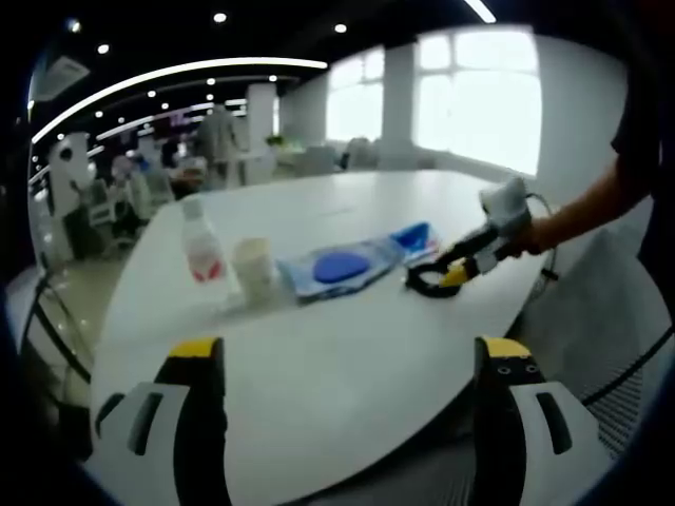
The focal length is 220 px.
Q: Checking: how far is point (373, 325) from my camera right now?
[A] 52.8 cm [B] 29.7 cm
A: B
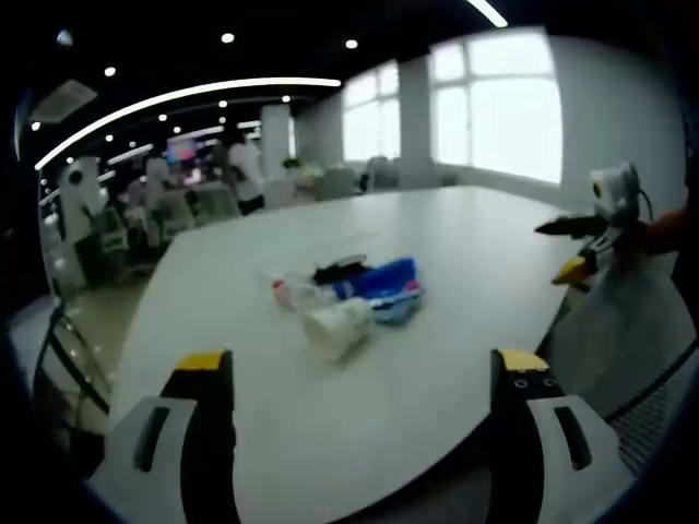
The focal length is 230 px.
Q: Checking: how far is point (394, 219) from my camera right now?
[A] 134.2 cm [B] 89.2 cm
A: B
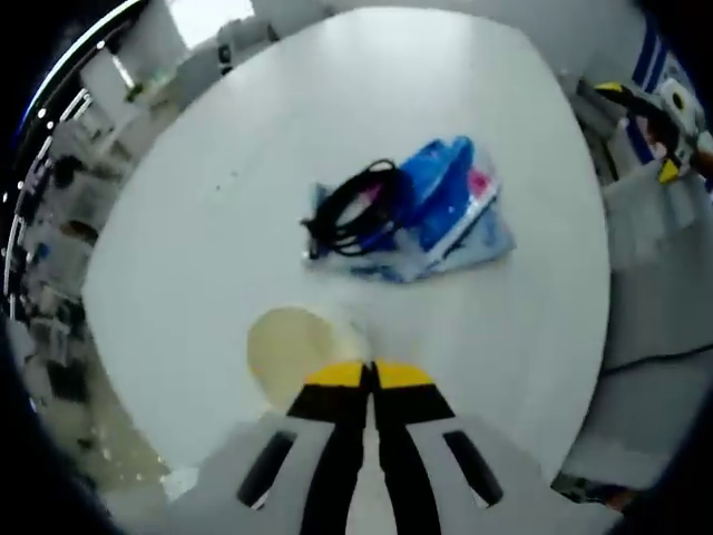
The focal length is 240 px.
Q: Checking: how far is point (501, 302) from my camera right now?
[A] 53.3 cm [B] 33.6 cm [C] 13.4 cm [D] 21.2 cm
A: D
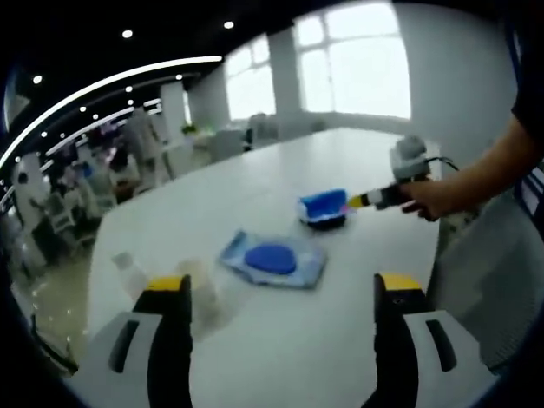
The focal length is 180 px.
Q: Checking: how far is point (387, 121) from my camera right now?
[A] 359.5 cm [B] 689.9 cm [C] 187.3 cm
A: C
